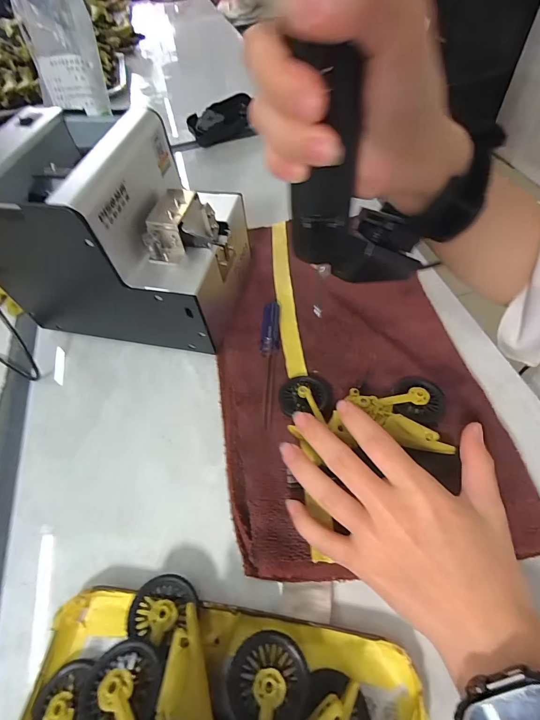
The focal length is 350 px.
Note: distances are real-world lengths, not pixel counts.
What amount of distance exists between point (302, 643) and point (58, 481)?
202 mm

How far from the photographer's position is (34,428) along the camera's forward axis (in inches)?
11.53

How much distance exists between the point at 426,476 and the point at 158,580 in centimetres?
17.3

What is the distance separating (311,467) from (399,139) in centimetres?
17.8

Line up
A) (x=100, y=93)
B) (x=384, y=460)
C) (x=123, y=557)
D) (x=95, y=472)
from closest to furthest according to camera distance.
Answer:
(x=384, y=460) → (x=123, y=557) → (x=95, y=472) → (x=100, y=93)

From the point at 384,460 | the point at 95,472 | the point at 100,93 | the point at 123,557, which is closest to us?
the point at 384,460

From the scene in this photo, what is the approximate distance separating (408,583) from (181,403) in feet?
0.665

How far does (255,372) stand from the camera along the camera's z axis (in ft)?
0.963

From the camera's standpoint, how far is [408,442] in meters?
0.241

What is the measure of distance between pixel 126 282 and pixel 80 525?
176 millimetres

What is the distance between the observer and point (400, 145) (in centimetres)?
16.6

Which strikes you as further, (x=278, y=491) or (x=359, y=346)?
(x=359, y=346)

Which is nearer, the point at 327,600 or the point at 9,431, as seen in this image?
the point at 327,600

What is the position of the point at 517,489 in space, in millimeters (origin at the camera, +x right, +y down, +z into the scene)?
(156, 82, 223)

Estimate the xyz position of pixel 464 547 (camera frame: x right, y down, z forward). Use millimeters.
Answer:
(101, 97, 183)

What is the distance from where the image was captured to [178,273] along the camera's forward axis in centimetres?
26.7

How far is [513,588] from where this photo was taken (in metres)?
0.180

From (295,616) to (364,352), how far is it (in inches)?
7.58

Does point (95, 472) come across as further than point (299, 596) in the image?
Yes

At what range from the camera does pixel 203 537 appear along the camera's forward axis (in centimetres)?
23.5

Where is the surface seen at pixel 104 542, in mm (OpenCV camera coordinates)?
(-112, 124, 240)

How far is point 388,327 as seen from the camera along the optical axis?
314mm

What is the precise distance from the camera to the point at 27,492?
265 millimetres
